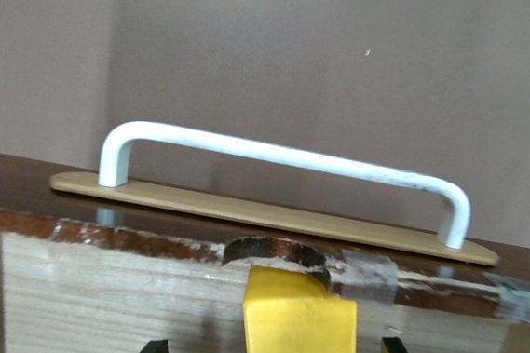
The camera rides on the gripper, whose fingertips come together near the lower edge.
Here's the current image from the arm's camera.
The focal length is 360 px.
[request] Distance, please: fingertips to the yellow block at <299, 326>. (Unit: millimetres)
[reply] About 23 millimetres from the yellow block at <299, 326>.
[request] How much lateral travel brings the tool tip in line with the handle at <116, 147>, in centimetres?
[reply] Around 6.6 centimetres to the left.
